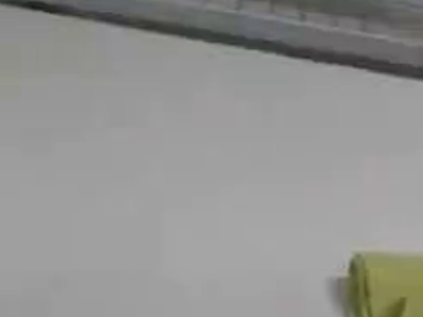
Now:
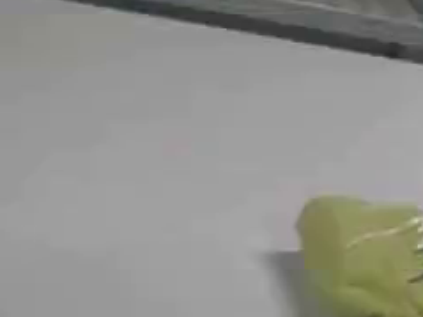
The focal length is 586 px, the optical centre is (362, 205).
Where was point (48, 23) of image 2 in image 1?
[165, 56]
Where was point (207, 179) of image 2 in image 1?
[333, 198]
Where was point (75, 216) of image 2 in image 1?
[228, 228]
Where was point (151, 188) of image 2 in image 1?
[286, 205]
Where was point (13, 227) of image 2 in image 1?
[180, 236]
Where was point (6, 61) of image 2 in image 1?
[138, 90]
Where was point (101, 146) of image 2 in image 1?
[235, 166]
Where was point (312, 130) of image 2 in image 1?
[414, 154]
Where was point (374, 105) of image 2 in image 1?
out of view
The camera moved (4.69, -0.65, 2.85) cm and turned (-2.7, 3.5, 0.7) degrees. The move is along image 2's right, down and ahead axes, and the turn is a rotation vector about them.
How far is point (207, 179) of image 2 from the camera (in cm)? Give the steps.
In image 1: (333, 198)
Lens distortion: small
With the camera's turn undone = (333, 198) rotated by (2.7, -3.5, -0.7) degrees = (297, 171)
Disparity in x = 297 - 207 = 90 px
Pixels from centre = 297 - 362 = -65 px
Depth = (focal length * move right - pixels from centre * move ahead) / disparity = (586 * 4.69 - (-65) * 2.85) / 90 = (2748.34 - (-185.25)) / 90 = 2933.59 / 90 = 32.6 cm
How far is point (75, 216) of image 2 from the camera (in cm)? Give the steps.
In image 1: (228, 228)
Lens distortion: small
With the camera's turn undone = (228, 228) rotated by (2.7, -3.5, -0.7) degrees = (190, 202)
Disparity in x = 190 - 75 = 115 px
Pixels from centre = 190 - 362 = -172 px
Depth = (focal length * move right - pixels from centre * move ahead) / disparity = (586 * 4.69 - (-172) * 2.85) / 115 = (2748.34 - (-490.2)) / 115 = 3238.54 / 115 = 28.2 cm
